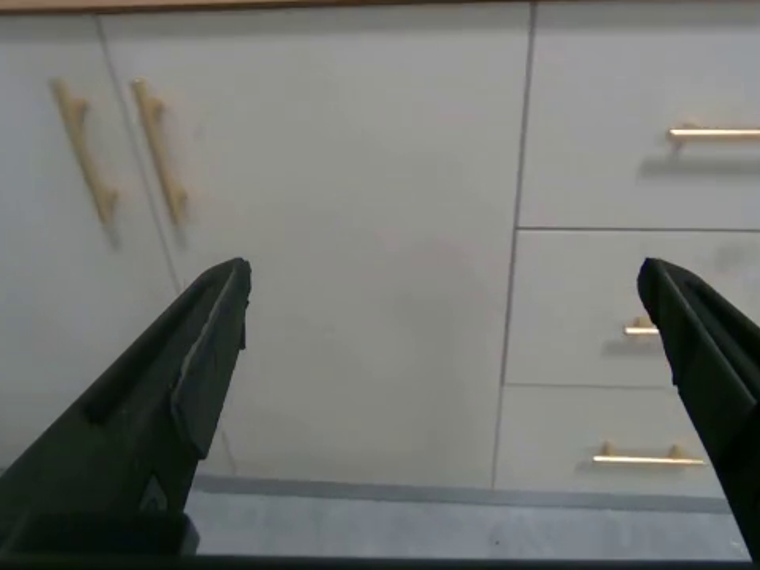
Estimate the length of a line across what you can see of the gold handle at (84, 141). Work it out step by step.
Actual size: about 13.8 cm
Edges: (66, 84), (110, 218)
Size in the image = sqrt((110 - 66)^2 + (218 - 84)^2) = 141 px
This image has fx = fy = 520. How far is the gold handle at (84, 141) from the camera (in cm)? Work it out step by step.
Distance = focal length * actual size / size in the image = 520 * 13.8 / 141 = 50.9 cm
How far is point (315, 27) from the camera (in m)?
0.446
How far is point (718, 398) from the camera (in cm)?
9.7
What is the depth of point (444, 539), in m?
0.820
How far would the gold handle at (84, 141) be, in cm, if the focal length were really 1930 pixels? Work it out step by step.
Distance = focal length * actual size / size in the image = 1930 * 13.8 / 141 = 188.9 cm
